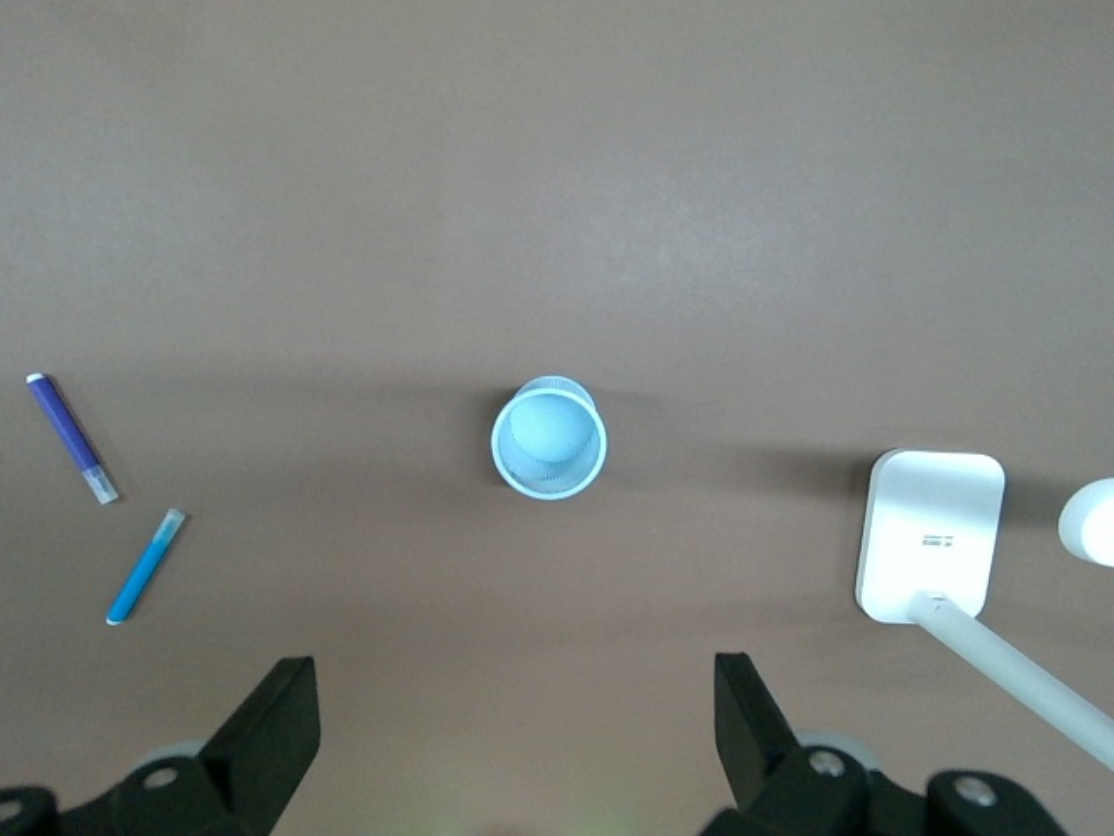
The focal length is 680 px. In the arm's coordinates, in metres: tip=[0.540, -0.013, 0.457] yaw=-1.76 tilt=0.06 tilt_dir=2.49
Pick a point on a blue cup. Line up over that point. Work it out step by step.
Blue cup: pixel (547, 434)
Spot straight below the gripper: (556, 405)
Error right in the picture ≈ -0.008 m
Error up in the picture ≈ -0.027 m
Picture right, in the arm's axes = (cos(yaw), sin(yaw)) = (cos(-1.76), sin(-1.76)) = (-0.188, -0.982)
Picture up, in the arm's axes = (-sin(yaw), cos(yaw)) = (0.982, -0.188)
Move = error right × picture right + error up × picture up = -0.008 × (-0.188, -0.982) + (-0.027) × (0.982, -0.188) = (-0.025, 0.013) m
Goal = tip + move = (0.540, -0.013) + (-0.025, 0.013) = (0.515, 0.000) m
Length of the move = √((-0.025)² + 0.013²) = 0.028 m
Lined up before the move (within 0.02 m)? 0.028 ≥ 0.02, so no
